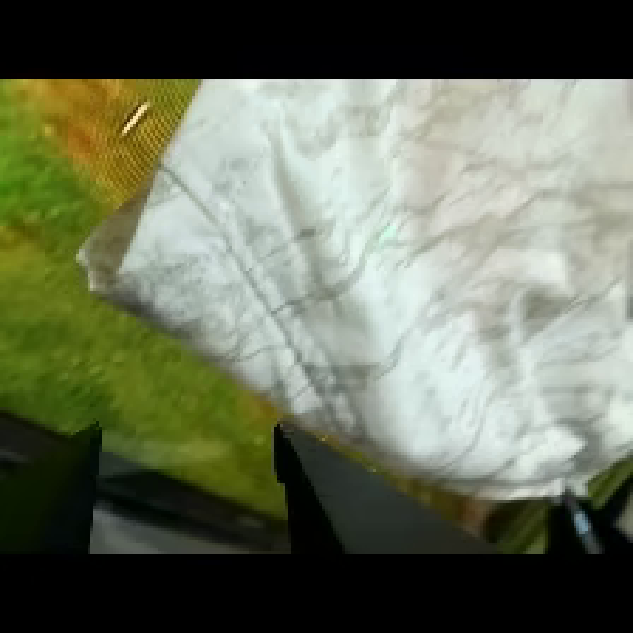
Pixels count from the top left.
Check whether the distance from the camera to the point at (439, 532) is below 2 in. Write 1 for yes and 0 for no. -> 0
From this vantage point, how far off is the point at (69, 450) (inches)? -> around 5.5 in
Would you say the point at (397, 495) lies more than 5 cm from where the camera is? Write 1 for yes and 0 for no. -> 1
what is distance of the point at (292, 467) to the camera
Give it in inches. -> around 5.7 in
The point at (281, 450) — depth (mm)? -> around 158 mm
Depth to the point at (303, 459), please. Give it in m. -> around 0.139 m
